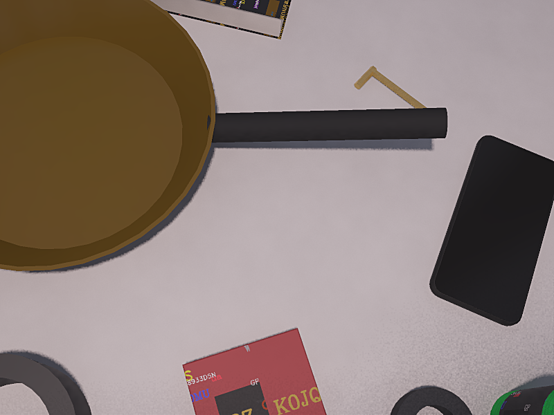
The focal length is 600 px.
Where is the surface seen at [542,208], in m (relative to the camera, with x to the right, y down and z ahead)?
(0.211, 0.001, 0.475)

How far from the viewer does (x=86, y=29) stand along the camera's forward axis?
1.632 ft

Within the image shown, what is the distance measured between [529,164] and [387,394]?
221mm

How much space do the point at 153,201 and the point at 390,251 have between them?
186 millimetres

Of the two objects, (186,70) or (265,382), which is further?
(186,70)

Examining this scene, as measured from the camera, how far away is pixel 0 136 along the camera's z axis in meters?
0.464

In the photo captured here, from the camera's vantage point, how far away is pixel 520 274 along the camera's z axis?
0.454 metres

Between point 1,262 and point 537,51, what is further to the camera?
point 537,51

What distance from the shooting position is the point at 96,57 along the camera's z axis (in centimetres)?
49.6

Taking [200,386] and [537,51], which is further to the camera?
[537,51]

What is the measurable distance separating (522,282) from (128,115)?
333mm

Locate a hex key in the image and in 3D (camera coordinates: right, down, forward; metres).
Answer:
(388, 84), at (0.095, -0.104, 0.508)

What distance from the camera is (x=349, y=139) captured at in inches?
17.16

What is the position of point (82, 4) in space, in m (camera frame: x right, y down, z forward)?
(-0.157, -0.165, 0.484)

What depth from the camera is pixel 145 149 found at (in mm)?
470

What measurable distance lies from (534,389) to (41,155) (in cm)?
39.1

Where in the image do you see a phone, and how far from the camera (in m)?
(496, 232), 0.464 m

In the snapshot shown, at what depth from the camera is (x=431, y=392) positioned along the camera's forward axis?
0.407 metres

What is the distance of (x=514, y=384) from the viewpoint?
17.04 inches
